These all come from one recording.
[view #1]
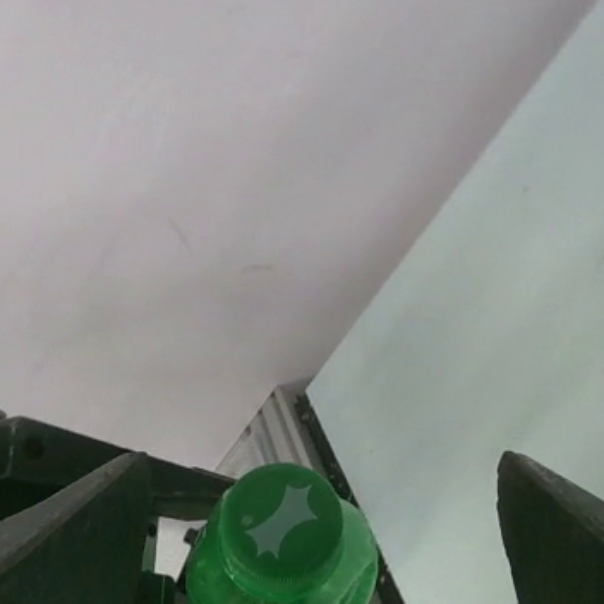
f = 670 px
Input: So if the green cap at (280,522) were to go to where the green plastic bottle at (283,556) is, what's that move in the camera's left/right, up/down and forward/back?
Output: right 0.001 meters, down 0.008 meters, back 0.002 meters
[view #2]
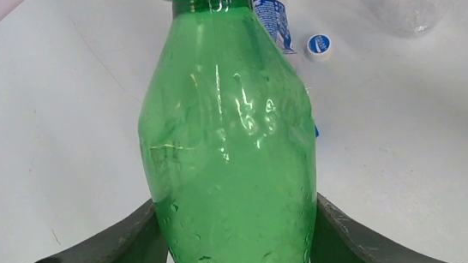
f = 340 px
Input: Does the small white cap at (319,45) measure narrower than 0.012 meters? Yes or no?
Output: no
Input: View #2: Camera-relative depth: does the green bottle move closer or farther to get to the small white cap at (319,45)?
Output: farther
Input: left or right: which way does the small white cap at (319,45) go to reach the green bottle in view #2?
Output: left
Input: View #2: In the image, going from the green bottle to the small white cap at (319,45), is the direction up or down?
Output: up
